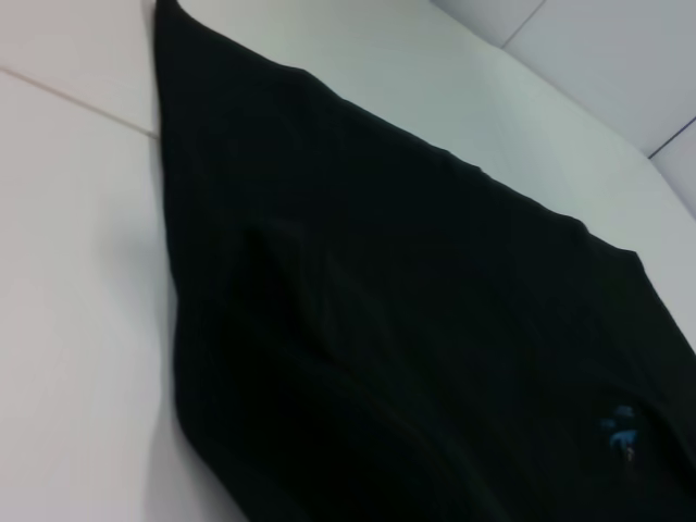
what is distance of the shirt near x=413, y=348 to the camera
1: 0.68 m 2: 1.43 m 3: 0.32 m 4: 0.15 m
3
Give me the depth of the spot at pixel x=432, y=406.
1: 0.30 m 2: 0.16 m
1
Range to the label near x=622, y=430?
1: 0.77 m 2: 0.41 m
2
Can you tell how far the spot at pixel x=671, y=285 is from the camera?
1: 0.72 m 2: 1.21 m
1
